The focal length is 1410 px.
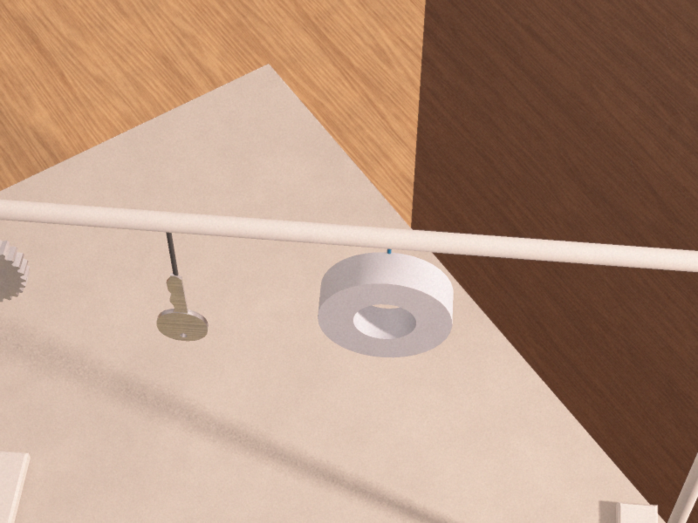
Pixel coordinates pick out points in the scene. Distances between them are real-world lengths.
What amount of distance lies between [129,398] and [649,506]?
1.361ft

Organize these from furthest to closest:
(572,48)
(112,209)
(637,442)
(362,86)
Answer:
(362,86) > (637,442) > (572,48) > (112,209)

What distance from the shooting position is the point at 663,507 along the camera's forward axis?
4.957 feet

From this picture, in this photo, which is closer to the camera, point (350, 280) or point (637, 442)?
point (350, 280)

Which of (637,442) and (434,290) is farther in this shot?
(637,442)

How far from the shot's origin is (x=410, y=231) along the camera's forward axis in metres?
0.687

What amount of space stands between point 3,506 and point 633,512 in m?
0.474

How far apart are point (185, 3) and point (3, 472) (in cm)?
176.6

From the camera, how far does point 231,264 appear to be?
47.63 inches

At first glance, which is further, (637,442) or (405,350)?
(637,442)

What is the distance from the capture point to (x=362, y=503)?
3.543ft

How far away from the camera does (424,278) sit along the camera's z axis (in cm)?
69.7

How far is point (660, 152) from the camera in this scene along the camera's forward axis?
120.0 cm

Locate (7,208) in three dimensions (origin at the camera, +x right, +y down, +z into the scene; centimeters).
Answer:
(-16.8, -2.6, 69.4)

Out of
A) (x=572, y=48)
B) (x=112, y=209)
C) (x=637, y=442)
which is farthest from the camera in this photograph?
(x=637, y=442)

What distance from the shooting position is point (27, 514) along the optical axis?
107.4cm

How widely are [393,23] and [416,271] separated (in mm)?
2043

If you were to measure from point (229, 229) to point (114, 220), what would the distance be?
0.057 metres

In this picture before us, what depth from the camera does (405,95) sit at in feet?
8.467

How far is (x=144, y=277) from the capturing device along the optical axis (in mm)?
1202

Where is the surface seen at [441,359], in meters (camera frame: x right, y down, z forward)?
(0.075, 0.080, 1.155)

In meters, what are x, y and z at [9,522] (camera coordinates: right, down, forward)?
(-0.254, 0.196, 1.058)

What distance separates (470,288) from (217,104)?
48.7cm
